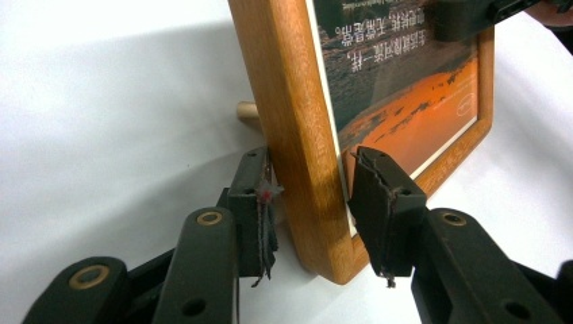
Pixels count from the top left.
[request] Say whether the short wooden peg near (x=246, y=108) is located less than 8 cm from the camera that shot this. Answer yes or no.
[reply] No.
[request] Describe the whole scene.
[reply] A black gripper has its two fingers on either side of the edge of a wooden frame. The frame holds a dark and orange picture with white writing on it, and a short wooden peg sticks out behind it. The background is a plain white surface, and another black object touches the frame near the top right.
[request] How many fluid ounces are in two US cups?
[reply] Two US cups hold 16 US fluid ounces.
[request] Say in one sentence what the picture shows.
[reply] A black robotic gripper is closing around the side of a wood-framed picture against a white background.
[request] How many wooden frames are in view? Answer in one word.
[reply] One
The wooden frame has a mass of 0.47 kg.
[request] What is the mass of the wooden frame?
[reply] 0.47 kg
